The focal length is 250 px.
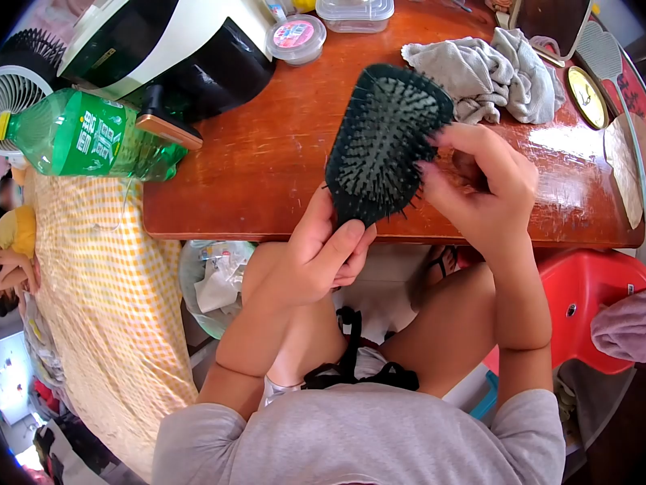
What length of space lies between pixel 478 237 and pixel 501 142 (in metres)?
0.07

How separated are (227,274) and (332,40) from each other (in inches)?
21.73

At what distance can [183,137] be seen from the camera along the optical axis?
0.922ft

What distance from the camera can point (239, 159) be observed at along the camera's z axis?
334 mm

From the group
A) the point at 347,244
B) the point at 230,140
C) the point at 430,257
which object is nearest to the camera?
the point at 347,244

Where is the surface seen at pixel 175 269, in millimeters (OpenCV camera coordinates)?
(-383, 69, 560)

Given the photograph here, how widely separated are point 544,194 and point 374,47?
13.36 inches

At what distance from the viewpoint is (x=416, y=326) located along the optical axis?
402 millimetres

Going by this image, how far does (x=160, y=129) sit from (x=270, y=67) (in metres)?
0.19

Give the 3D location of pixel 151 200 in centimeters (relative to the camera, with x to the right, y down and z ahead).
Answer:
(-31.9, -7.6, 37.6)

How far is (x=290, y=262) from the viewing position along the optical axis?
0.20 m

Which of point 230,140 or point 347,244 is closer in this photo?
point 347,244

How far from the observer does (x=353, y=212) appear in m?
0.18

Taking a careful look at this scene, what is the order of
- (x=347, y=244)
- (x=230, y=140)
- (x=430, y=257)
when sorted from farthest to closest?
(x=430, y=257) → (x=230, y=140) → (x=347, y=244)

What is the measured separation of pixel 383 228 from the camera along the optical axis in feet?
1.02

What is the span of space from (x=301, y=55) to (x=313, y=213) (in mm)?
252

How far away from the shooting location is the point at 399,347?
0.43 metres

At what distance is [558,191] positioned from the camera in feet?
0.82

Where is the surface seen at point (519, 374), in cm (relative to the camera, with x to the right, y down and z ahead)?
(23.0, 15.7, 19.1)

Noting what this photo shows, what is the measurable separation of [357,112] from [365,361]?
41.0cm

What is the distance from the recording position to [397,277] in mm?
749

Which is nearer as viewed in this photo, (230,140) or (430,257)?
(230,140)
